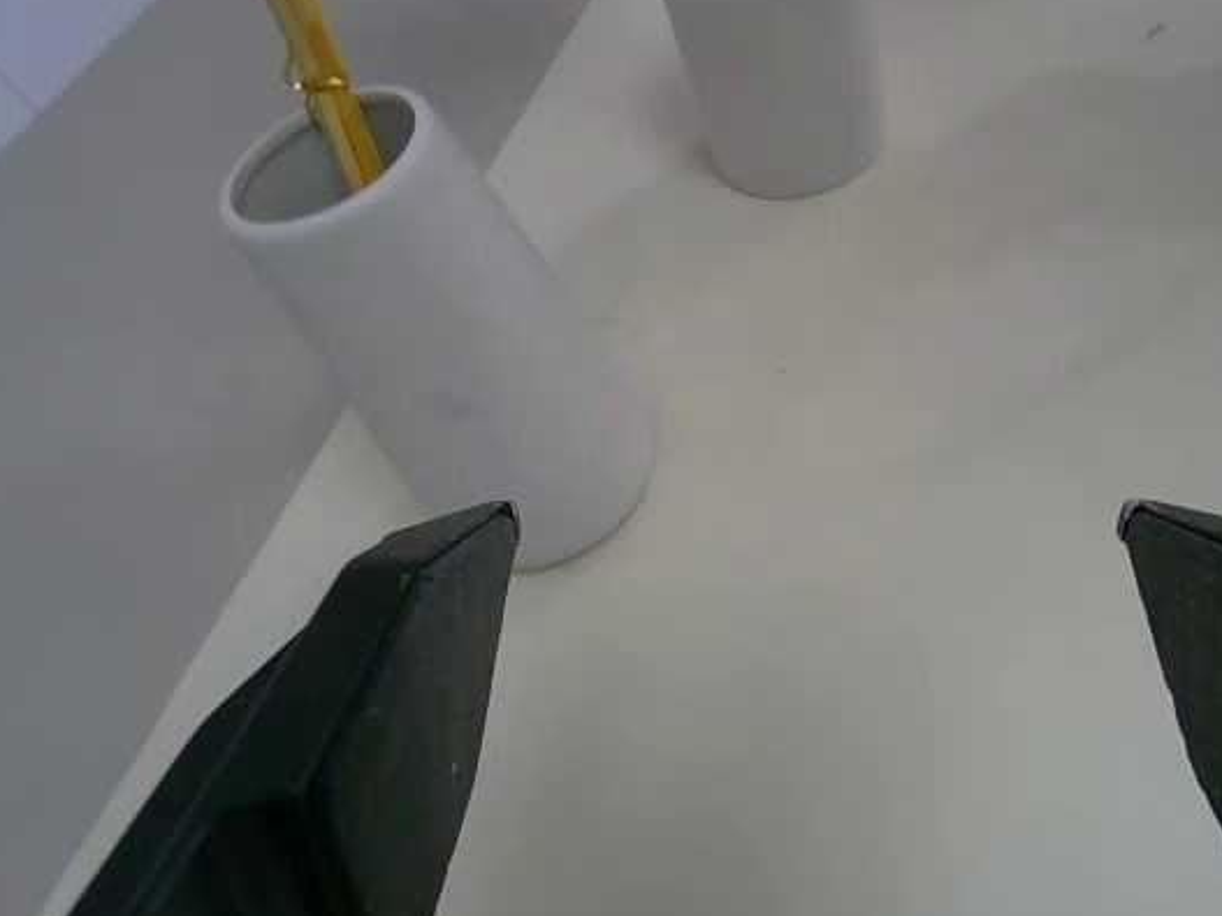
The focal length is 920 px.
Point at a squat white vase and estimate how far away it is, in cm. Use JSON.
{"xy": [430, 302], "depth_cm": 23.0}
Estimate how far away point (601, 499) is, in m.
0.301
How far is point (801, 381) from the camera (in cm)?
32.3
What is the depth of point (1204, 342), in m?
0.290
